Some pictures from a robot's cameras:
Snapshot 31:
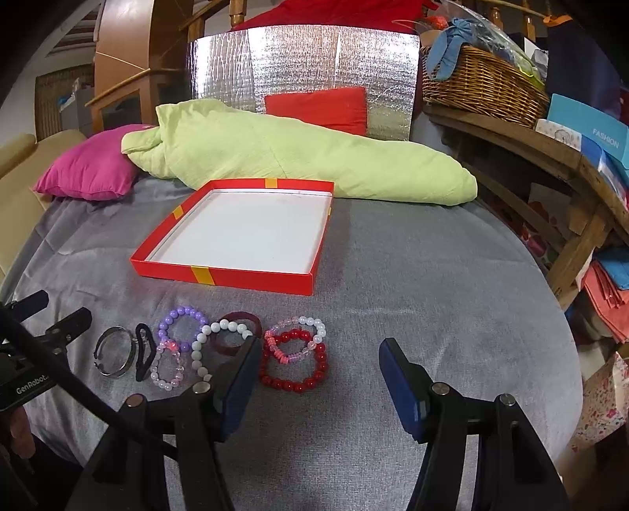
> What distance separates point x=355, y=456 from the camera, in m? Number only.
0.145
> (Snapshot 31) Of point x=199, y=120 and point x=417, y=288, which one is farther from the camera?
point x=199, y=120
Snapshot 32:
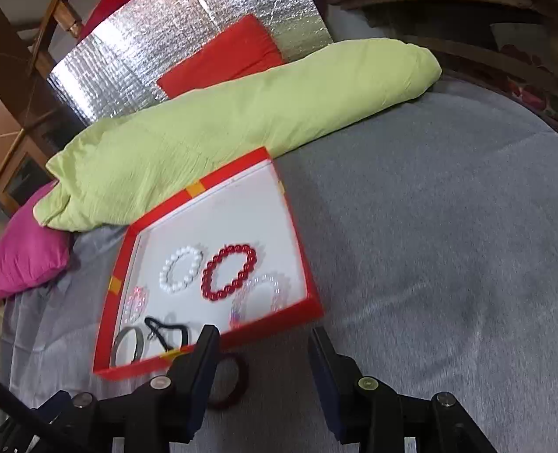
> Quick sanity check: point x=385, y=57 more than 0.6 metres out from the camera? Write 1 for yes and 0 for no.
0
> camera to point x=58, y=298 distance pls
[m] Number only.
0.487
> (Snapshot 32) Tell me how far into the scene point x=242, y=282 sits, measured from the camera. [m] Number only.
0.247
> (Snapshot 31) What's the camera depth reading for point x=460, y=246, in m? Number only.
0.356
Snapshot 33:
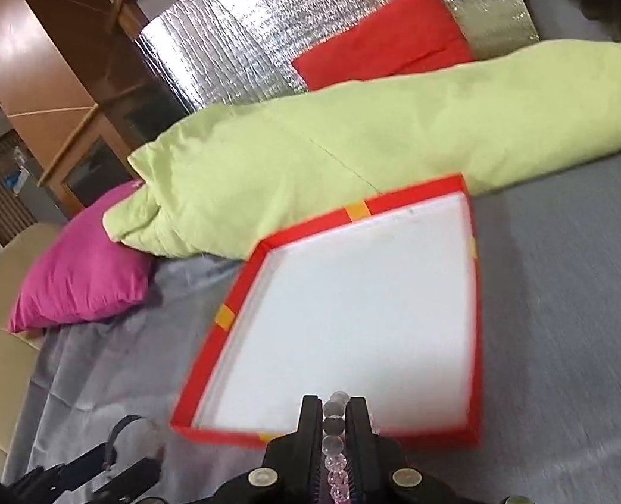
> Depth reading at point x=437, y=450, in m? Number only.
0.175
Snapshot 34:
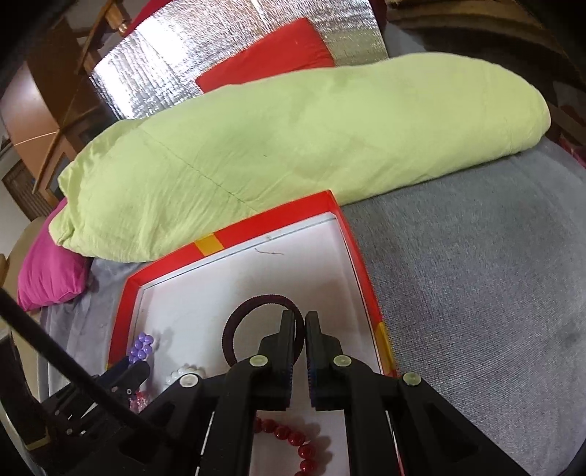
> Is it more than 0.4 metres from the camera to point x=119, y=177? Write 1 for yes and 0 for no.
0
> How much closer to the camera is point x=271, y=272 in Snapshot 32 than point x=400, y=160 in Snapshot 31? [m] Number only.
0.183
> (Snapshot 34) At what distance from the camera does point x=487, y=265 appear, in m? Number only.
0.120
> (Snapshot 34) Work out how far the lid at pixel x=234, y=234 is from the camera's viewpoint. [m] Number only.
0.201
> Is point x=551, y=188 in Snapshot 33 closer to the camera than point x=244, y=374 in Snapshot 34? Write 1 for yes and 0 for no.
0
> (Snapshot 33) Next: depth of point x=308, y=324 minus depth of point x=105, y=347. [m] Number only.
-0.308
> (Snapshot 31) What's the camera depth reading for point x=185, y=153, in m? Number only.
0.413
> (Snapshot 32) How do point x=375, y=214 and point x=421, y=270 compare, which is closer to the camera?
point x=421, y=270
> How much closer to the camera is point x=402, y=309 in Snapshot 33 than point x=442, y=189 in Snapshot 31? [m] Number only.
0.148
